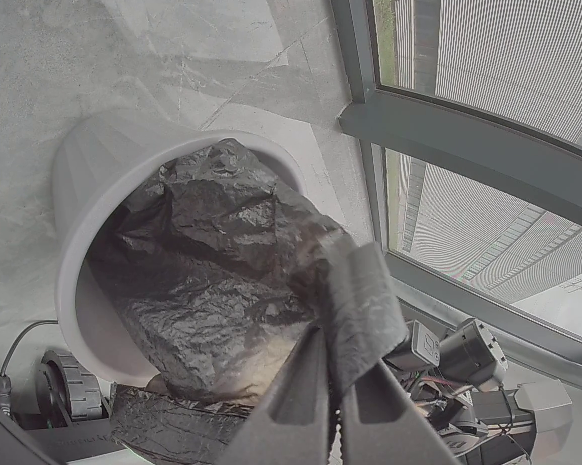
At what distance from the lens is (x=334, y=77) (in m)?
0.513

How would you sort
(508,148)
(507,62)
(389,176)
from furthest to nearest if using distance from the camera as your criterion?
(389,176)
(508,148)
(507,62)

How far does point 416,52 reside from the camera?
45.3cm

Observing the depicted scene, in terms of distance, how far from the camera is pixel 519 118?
418 mm

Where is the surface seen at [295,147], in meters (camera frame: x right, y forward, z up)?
(0.006, 0.545, 0.183)

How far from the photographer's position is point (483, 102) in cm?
45.3

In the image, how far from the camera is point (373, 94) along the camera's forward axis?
0.588m

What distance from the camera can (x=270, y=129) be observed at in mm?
466

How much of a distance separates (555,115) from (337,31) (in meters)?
0.528

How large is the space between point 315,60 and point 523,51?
42.7 cm

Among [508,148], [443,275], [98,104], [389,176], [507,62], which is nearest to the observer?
[98,104]

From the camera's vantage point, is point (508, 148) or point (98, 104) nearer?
point (98, 104)

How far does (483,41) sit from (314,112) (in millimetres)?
396

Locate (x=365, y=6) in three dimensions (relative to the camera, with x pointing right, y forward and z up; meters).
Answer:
(0.142, 0.395, 0.467)

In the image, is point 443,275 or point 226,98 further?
point 443,275

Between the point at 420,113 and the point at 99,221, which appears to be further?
the point at 420,113

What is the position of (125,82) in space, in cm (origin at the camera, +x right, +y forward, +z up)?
(-20.3, 24.9, 16.6)

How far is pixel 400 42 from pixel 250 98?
382mm

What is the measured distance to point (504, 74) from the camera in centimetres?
36.1

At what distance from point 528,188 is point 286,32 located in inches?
23.06

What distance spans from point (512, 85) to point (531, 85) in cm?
4.2

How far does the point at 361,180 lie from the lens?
2.956 feet

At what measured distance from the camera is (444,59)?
42.7 centimetres
